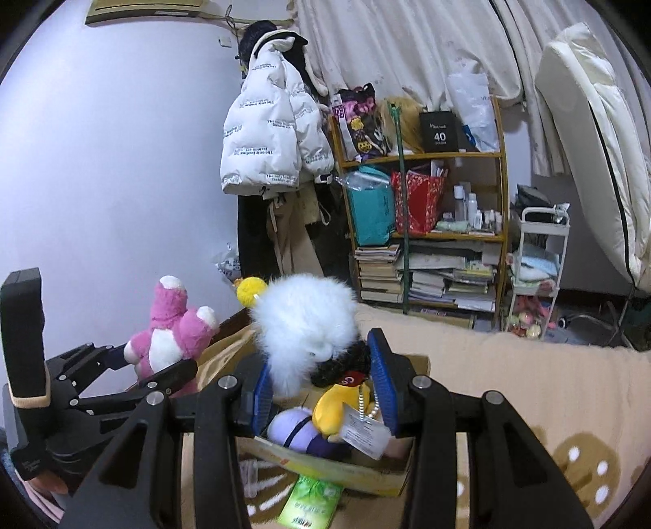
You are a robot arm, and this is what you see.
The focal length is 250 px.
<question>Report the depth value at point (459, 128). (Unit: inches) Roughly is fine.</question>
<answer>Looks like 30 inches.</answer>
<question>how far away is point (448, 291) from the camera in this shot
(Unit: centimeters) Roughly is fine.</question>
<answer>Depth: 102 centimeters.</answer>
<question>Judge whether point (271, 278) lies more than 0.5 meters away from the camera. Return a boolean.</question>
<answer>True</answer>
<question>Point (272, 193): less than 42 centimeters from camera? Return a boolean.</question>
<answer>False</answer>
